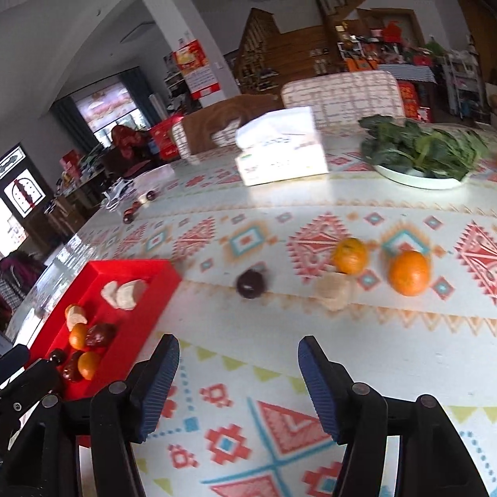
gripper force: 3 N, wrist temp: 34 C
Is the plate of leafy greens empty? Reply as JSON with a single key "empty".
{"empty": false}

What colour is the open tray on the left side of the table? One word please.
Red

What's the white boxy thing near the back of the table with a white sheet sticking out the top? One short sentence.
It's a box of tissues.

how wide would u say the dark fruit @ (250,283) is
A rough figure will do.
1 inch

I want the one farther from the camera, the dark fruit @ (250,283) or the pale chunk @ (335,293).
The dark fruit

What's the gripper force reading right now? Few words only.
3 N

